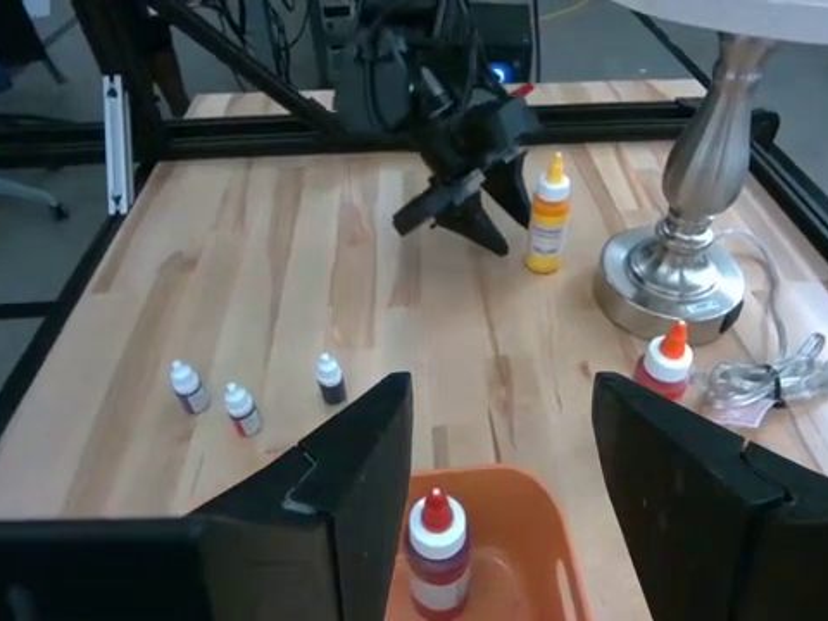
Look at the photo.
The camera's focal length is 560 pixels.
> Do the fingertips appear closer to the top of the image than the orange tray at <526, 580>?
Yes.
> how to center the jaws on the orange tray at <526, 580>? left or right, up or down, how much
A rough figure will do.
28 mm right and 211 mm down to line up with the orange tray at <526, 580>.
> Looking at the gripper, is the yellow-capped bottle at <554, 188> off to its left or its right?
Right!
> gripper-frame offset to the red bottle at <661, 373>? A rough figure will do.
In the end effector's own frame, reaching the red bottle at <661, 373> takes a move of 112 mm right, 104 mm down and 214 mm forward.
